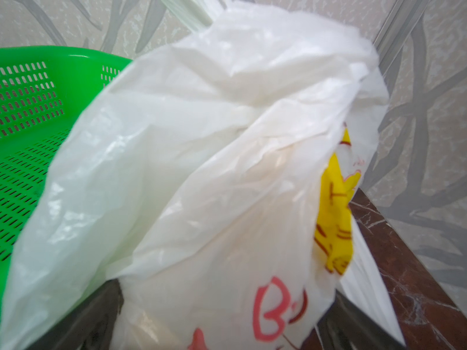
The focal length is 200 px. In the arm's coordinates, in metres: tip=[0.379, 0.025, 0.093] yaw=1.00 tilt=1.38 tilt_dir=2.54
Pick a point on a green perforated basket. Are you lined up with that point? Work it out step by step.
Green perforated basket: at (15, 95)
Going straight down, the gripper lands at: (198, 343)
Error right in the picture ≈ -0.262 m
Error up in the picture ≈ 0.214 m
Picture right, in the arm's axes = (cos(yaw), sin(yaw)) = (cos(1.00), sin(1.00)) = (0.540, 0.841)
Picture up, in the arm's axes = (-sin(yaw), cos(yaw)) = (-0.841, 0.540)
Move = error right × picture right + error up × picture up = -0.262 × (0.540, 0.841) + 0.214 × (-0.841, 0.540) = (-0.321, -0.105) m
Target = tip + move = (0.379, 0.025) + (-0.321, -0.105) = (0.058, -0.080) m
Length of the move = √((-0.321)² + (-0.105)²) = 0.338 m
Lined up (within 0.02 m)? 0.338 ≥ 0.02, so no
